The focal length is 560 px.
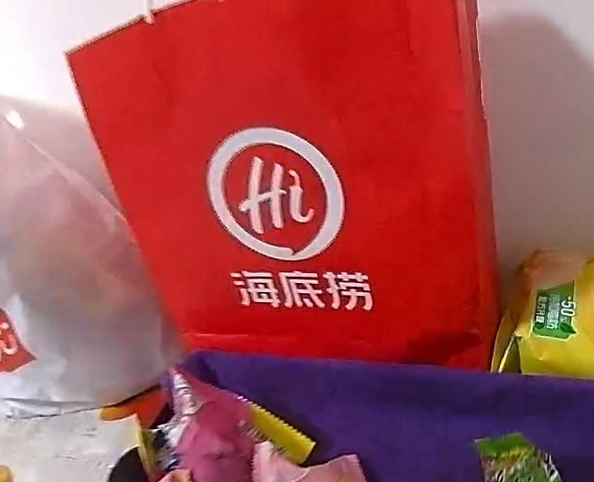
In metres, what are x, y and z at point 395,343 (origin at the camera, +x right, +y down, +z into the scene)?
(0.061, 0.064, 0.343)

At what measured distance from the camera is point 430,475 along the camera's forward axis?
0.985ft

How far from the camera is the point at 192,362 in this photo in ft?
1.324

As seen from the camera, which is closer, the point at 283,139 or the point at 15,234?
the point at 283,139

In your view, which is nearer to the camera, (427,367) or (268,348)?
(427,367)

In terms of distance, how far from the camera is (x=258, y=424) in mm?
340

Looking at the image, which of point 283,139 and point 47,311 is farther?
point 47,311

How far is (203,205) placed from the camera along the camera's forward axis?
0.343 m

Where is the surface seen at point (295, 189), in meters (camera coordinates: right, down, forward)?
(-0.002, -0.028, 0.312)

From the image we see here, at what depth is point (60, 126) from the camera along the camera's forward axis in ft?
1.618

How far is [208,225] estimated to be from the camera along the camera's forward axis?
35.0cm

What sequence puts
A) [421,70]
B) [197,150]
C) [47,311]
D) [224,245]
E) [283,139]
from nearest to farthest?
[421,70] < [283,139] < [197,150] < [224,245] < [47,311]

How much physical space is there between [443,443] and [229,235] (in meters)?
0.184

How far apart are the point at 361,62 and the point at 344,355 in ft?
0.633

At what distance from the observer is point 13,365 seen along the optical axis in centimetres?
42.3

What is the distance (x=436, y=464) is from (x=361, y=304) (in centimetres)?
10.6

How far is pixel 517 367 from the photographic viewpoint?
1.080 feet

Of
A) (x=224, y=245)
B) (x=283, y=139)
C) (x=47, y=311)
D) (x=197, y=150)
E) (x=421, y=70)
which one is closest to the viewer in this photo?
(x=421, y=70)

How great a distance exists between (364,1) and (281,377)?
9.80 inches

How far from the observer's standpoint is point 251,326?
0.388m

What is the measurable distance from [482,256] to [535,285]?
8.0 centimetres

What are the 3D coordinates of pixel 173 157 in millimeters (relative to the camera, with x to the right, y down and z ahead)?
(-75, -52, 330)

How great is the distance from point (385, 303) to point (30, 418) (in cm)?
36.2
